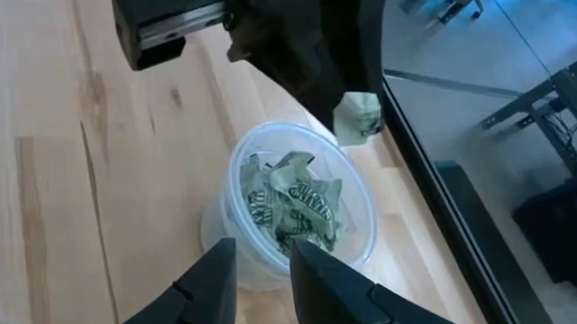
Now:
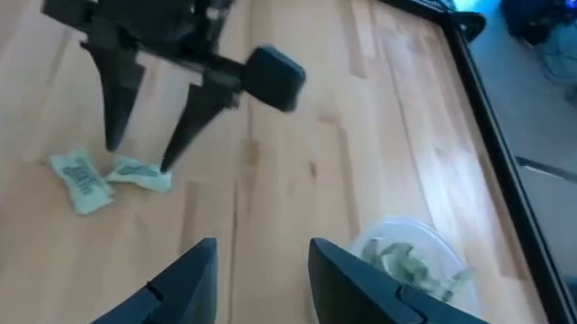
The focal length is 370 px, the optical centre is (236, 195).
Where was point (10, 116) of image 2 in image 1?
out of view
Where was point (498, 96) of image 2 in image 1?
hidden
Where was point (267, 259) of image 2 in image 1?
[142, 209]
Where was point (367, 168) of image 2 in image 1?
[236, 86]
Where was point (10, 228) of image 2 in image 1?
out of view
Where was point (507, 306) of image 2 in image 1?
[391, 195]
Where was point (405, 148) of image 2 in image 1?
hidden
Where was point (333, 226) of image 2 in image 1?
[211, 155]
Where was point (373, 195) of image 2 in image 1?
[249, 113]
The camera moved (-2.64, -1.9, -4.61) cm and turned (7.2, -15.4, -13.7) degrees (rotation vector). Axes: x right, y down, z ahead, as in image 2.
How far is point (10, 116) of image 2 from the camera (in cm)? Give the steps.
In image 1: out of view, so can't triangulate
Depth ≈ 29.8 cm
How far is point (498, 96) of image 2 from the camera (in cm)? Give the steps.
In image 1: hidden, so can't triangulate
Depth ≈ 241.6 cm
